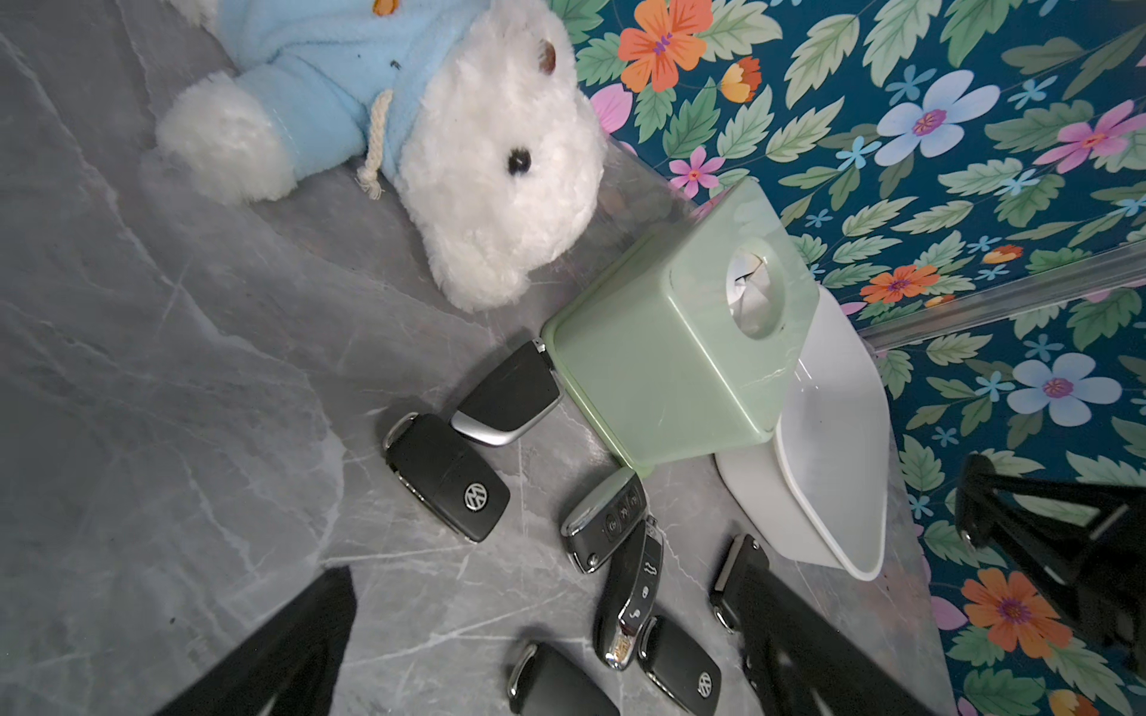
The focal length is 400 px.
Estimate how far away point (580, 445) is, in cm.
26.5
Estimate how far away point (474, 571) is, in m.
0.205
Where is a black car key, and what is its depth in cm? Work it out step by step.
Location: (436, 463)
Opposite edges: (394, 425), (497, 522)
Size in the image = sqrt((497 - 394)^2 + (522 - 425)^2) = 141 px
Physical size: about 6.8 cm
Depth = focal length * physical size / size in the image = 400 * 6.8 / 141 = 19.3 cm
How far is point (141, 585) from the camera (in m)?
0.140
